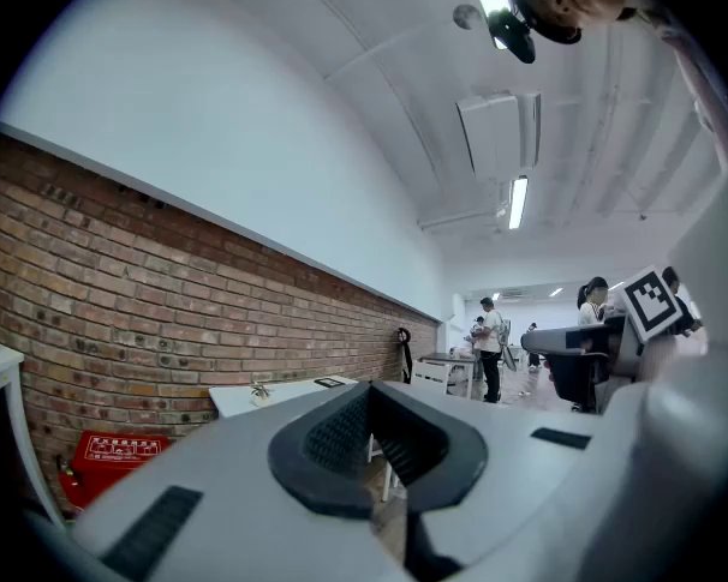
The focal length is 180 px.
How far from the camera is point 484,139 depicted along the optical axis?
119.5cm

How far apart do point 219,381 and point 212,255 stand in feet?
1.790

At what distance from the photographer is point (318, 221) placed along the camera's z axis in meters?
0.995

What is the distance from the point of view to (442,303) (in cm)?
356.2

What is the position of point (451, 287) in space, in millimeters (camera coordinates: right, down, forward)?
(1890, -75, 3703)

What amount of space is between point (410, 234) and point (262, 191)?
1.938m

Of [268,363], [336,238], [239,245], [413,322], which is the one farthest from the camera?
[413,322]

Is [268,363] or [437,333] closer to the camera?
[268,363]

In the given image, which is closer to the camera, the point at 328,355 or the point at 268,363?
the point at 268,363

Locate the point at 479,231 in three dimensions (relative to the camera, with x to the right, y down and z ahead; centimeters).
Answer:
(231.4, -119.8, 314.9)

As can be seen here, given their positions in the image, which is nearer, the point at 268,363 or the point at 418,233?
the point at 268,363

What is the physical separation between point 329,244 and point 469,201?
2747 mm

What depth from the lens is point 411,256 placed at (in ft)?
7.284

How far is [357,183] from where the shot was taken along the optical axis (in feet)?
4.431

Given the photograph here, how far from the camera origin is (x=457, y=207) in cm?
273.7

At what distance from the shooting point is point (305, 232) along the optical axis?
2.998 ft

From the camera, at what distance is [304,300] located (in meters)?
1.051

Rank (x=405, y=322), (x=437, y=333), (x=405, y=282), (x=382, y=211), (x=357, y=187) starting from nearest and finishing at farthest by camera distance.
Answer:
(x=357, y=187) < (x=382, y=211) < (x=405, y=282) < (x=405, y=322) < (x=437, y=333)

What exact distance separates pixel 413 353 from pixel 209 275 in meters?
2.436

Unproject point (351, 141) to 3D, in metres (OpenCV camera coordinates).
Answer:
(-0.114, -1.321, 1.315)

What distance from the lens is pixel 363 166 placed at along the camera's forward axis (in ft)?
4.751

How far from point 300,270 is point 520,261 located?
4.181 meters

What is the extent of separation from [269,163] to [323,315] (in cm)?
92.4
